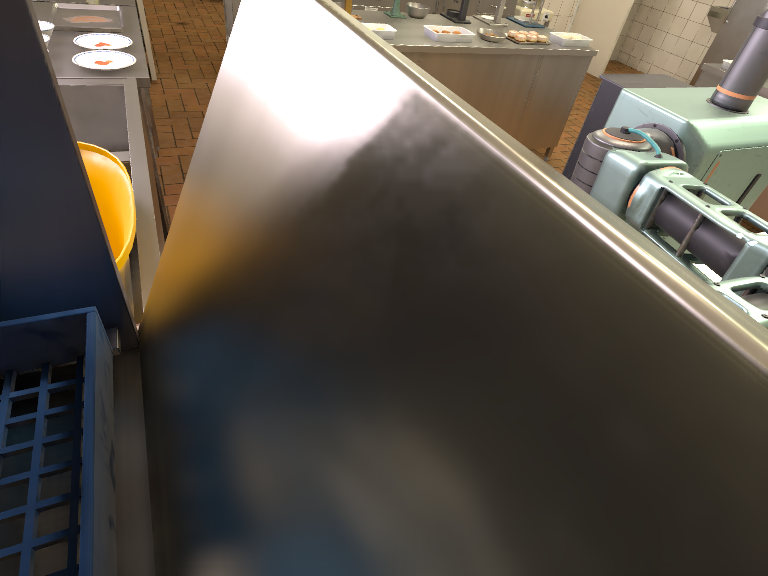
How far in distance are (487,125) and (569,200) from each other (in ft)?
0.159

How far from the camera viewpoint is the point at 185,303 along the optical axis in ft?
1.329

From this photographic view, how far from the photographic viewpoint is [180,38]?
4.930 meters

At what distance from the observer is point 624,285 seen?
10.7 cm

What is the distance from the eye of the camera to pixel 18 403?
486mm

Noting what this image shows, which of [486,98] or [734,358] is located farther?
[486,98]

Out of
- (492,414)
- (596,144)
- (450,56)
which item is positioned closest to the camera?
(492,414)

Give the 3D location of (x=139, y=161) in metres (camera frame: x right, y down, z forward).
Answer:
(-0.695, -0.359, 1.310)

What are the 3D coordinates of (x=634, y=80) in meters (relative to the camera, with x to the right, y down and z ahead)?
(0.493, -0.408, 0.907)

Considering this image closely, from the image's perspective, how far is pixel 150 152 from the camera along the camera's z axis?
1875 millimetres

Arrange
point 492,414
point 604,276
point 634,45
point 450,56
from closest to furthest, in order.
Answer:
point 604,276 < point 492,414 < point 450,56 < point 634,45

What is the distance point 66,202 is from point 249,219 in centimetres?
22.8

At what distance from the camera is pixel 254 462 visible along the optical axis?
25.4 cm

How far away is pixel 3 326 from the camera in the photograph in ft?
1.384

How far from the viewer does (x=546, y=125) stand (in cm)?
353.4

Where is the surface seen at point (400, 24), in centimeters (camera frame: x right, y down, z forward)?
(10.8, -173.1, 302.9)

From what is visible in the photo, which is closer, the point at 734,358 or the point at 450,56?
the point at 734,358

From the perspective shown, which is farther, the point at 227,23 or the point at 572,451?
the point at 227,23

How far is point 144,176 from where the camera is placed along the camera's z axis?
49.45 inches

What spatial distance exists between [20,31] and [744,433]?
1.498 feet

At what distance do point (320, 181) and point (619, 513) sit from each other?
18.7cm

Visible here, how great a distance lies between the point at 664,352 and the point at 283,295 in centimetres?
19.0

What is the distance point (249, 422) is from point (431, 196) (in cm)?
17.7
